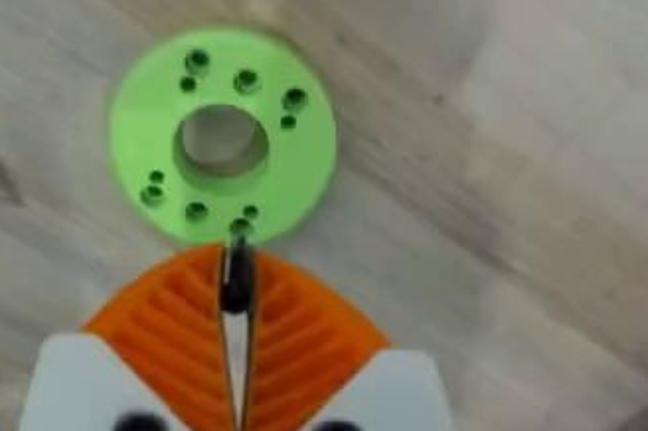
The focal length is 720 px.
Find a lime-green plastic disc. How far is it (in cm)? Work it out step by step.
Location: (220, 66)
Edges: (109, 135), (334, 135)
Size in pixels = 334 - 109 = 225 px
True size: about 8.6 cm
Distance = focal length * true size / size in pixels = 720 * 8.6 / 225 = 27.5 cm
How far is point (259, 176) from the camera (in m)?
0.29
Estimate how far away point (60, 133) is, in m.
0.30
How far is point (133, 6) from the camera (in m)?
0.27
